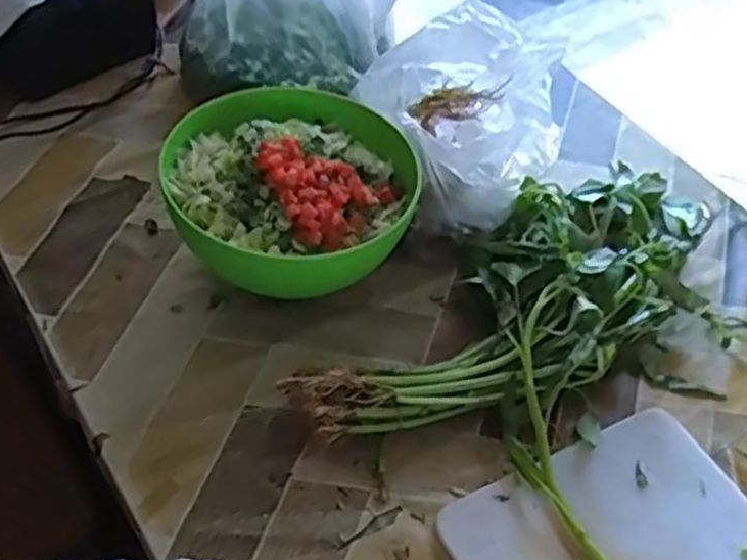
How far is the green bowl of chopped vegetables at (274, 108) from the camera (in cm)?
60.0
